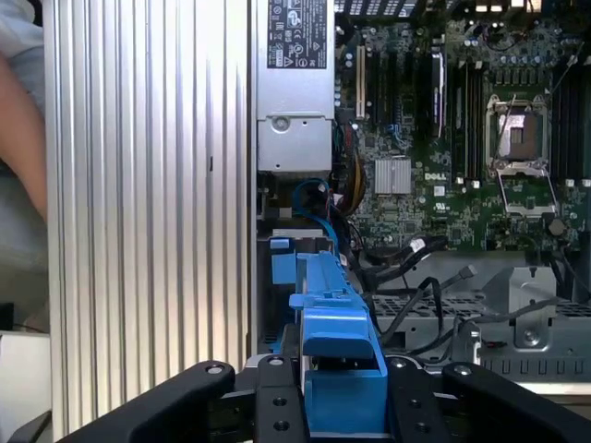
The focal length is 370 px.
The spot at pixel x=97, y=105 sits 18.5 inches from the camera.
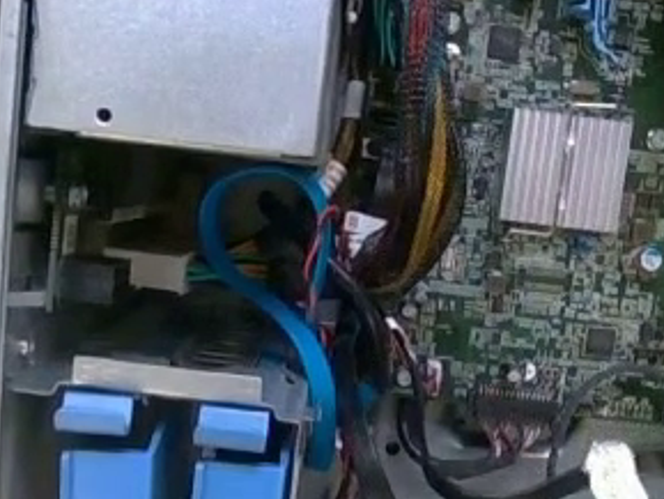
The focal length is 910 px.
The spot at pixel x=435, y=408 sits 13.6 inches from the camera.
